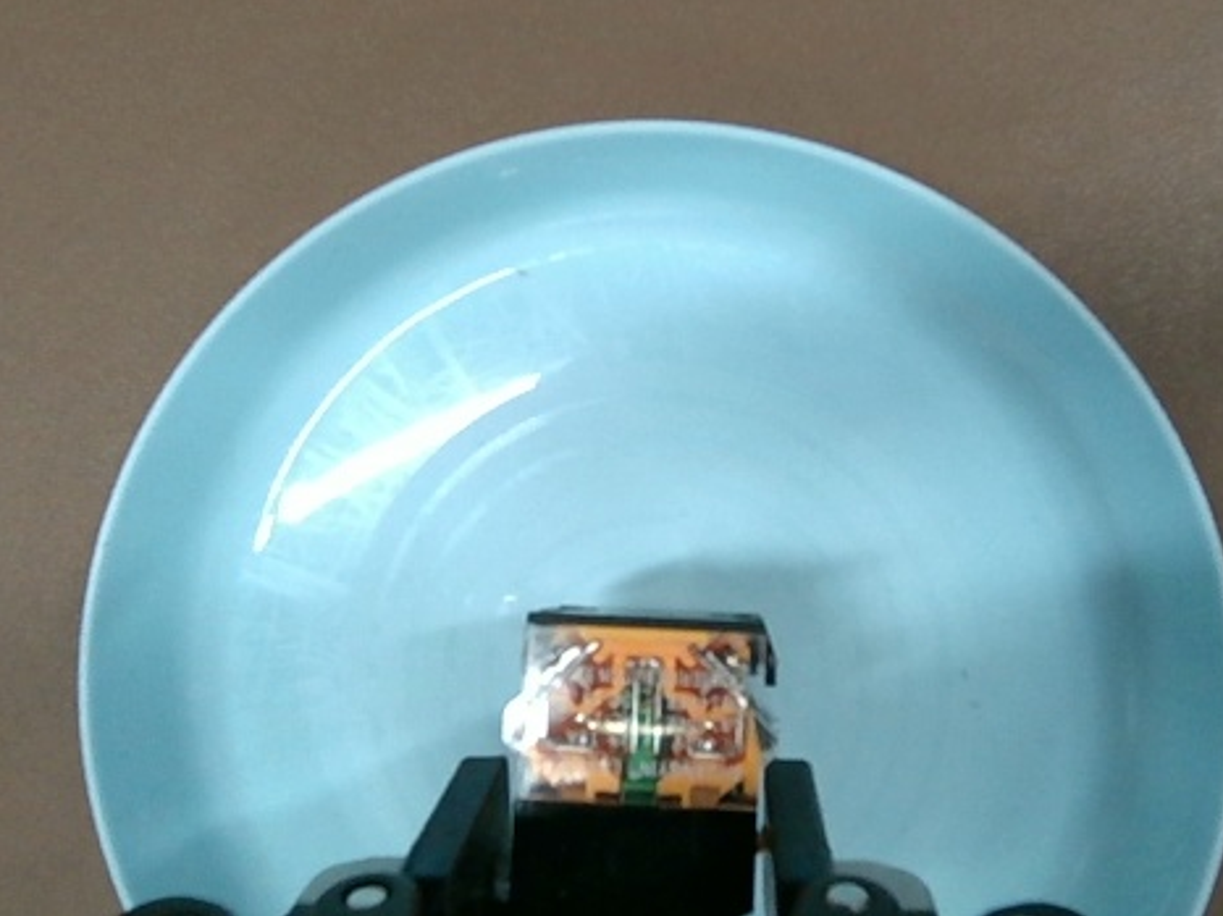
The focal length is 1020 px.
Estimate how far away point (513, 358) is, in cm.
17.1
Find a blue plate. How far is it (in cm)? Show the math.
Position in the image: (702, 366)
Edge pixels: (110, 506), (1221, 563)
Apparent size = √((1221 - 110)² + (563 - 506)²) = 1112 px
True size ≈ 17.6 cm
Depth = focal length × true size / apparent size = 1020 × 17.6 / 1112 = 16.1 cm
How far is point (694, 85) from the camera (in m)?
0.17
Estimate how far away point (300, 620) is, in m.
0.18
